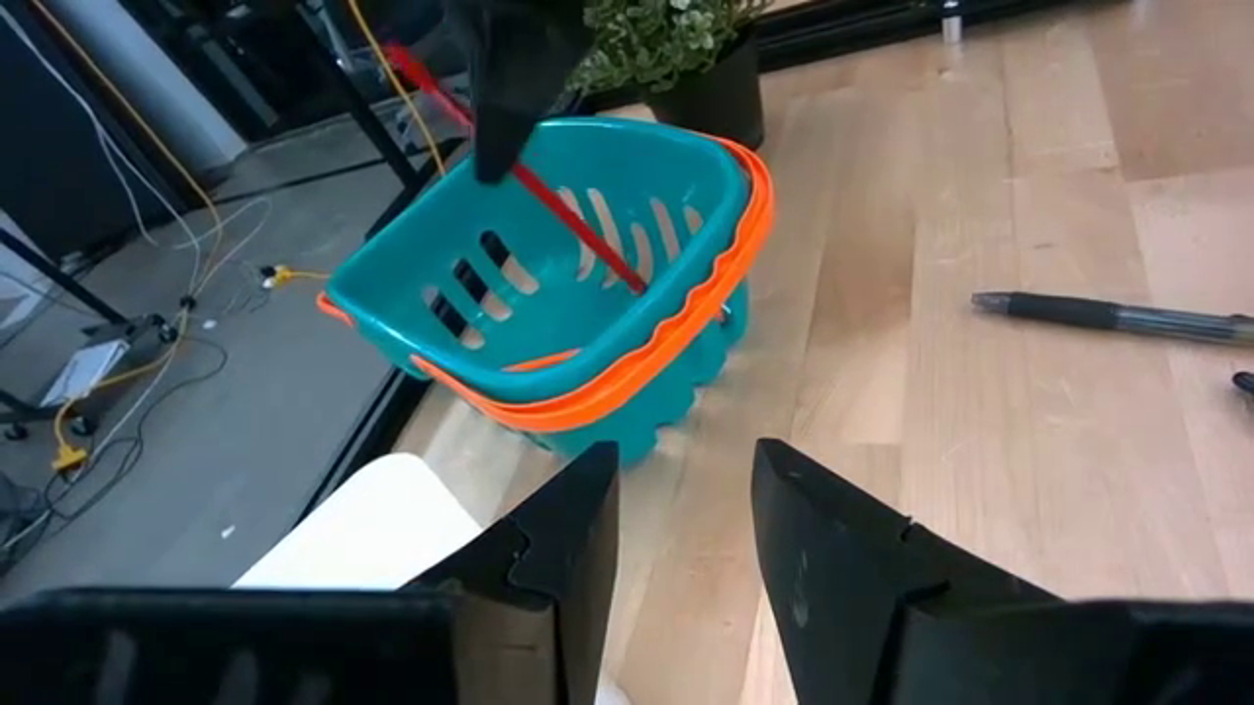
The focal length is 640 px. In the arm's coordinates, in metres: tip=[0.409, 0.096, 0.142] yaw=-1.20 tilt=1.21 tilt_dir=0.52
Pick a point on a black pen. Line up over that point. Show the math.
Black pen: pixel (1115, 316)
Spot straight below the gripper: below the image
Error right in the image ≈ 0.147 m
Error up in the image ≈ 0.132 m
Image right, in the arm's axes = (cos(yaw), sin(yaw)) = (cos(-1.20), sin(-1.20)) = (0.362, -0.932)
Image up, in the arm's axes = (-sin(yaw), cos(yaw)) = (0.932, 0.362)
Move = error right × image right + error up × image up = 0.147 × (0.362, -0.932) + 0.132 × (0.932, 0.362) = (0.176, -0.089) m
New position = tip + move = (0.409, 0.096) + (0.176, -0.089) = (0.585, 0.007) m
Length of the move = √(0.176² + (-0.089)²) = 0.197 m
Lined up already (within 0.02 m)? 0.197 ≥ 0.02, so no
